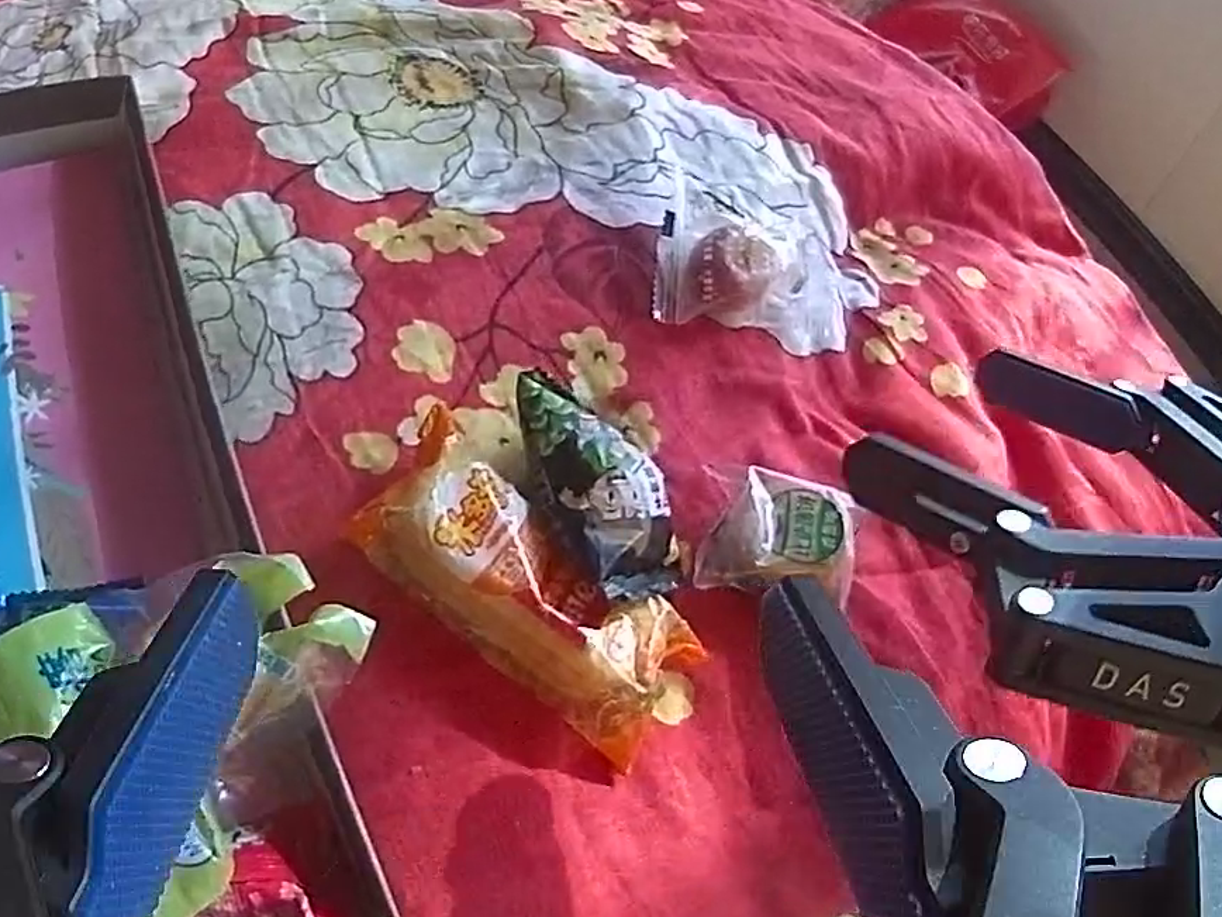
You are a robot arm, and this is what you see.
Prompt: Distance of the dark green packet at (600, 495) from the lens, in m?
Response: 0.226 m

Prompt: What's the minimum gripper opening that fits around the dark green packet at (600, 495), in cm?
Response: 3.5 cm

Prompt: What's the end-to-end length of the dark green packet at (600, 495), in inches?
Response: 2.1 in

